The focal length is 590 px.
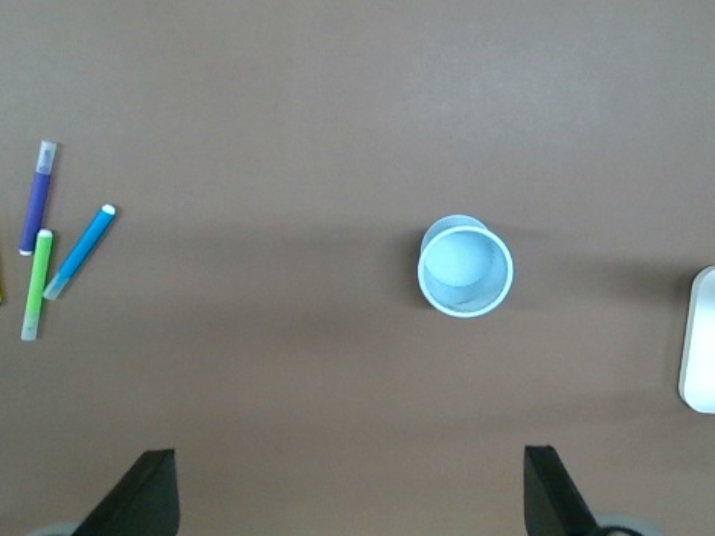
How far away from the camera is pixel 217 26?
2.054ft

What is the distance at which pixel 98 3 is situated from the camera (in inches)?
24.91

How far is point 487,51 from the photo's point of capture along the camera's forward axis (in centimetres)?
60.5

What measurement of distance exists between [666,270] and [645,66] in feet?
0.727

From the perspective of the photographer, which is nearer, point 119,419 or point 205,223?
point 205,223

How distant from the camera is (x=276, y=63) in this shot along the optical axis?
62.8cm

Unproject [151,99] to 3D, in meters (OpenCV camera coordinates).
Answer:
(-0.224, -0.184, 0.647)

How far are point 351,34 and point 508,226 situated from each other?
0.872 ft

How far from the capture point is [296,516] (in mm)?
728

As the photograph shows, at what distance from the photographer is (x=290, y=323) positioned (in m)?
0.681

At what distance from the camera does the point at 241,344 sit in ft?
2.270

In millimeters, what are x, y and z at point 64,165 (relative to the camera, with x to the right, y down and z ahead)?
(-326, -115, 670)

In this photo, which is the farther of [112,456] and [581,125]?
[112,456]

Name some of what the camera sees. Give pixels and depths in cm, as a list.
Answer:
- blue cup (465, 265): 63.7 cm
- blue marker (78, 252): 67.6 cm

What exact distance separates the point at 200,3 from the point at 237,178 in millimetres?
189

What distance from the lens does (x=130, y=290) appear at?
691mm

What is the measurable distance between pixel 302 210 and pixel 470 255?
0.190m

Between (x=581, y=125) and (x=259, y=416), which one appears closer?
(x=581, y=125)
